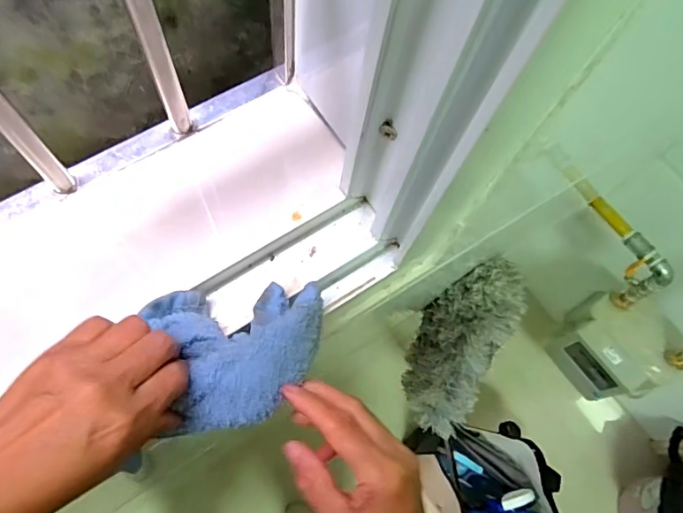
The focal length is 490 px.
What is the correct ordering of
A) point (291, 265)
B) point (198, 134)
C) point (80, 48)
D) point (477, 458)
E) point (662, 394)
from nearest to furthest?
point (291, 265) → point (198, 134) → point (80, 48) → point (477, 458) → point (662, 394)

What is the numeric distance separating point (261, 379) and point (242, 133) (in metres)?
0.225

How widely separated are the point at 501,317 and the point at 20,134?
22.68 inches

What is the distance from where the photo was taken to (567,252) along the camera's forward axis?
4.046 feet

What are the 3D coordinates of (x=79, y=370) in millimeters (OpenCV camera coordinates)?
(-139, 60, 251)

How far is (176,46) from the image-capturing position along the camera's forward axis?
101.4 cm

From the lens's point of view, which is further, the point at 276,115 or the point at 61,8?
the point at 61,8

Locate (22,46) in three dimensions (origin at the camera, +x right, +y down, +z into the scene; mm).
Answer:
(-568, -372, 836)

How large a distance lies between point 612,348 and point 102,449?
91.9 cm

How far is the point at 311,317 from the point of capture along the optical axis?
31.9cm

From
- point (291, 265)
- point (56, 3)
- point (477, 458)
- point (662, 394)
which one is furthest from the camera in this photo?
point (662, 394)

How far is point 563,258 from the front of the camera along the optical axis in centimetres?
126.6

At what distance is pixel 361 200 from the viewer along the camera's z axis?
0.403m

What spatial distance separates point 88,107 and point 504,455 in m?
1.170

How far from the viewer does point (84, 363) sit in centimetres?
25.5

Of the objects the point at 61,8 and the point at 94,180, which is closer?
the point at 94,180

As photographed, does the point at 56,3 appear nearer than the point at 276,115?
No

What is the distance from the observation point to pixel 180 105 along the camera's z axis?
39.0 cm

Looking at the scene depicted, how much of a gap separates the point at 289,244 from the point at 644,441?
128.2 centimetres

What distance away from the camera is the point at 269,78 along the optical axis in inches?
17.83

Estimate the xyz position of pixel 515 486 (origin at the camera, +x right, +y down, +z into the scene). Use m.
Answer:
(0.352, 0.470, 1.041)

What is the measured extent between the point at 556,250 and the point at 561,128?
0.444 m

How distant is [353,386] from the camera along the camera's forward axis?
1.365 metres
